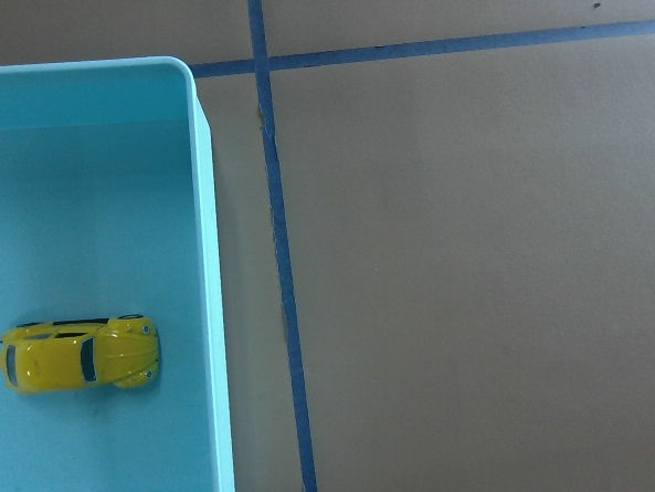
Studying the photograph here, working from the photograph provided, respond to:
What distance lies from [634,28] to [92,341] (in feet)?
1.520

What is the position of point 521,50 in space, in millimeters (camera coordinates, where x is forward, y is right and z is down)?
(388, 149, -150)

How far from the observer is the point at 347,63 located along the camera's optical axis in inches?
15.01

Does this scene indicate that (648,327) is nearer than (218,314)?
No

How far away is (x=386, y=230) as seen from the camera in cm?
38.6

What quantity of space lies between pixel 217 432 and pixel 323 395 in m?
0.116

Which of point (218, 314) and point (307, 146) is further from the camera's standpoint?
point (307, 146)

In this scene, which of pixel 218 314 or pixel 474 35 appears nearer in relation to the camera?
pixel 218 314

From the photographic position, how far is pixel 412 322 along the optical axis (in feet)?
1.277

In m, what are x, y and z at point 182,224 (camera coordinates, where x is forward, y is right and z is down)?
(0.377, -0.107, -0.016)

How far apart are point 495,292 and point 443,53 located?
0.610 feet

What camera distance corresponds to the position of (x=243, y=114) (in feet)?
1.241

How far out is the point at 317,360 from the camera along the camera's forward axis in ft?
1.267

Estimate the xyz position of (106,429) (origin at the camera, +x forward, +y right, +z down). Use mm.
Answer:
(379, -163, 135)

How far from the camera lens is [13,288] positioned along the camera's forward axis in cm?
37.3

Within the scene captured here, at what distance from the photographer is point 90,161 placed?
37.2 centimetres

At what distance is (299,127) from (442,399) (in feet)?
0.763

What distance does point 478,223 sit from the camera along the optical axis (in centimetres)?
39.0

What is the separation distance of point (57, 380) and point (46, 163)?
155 mm

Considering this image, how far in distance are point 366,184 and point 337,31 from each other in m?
0.116

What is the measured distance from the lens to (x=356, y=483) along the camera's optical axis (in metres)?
0.390
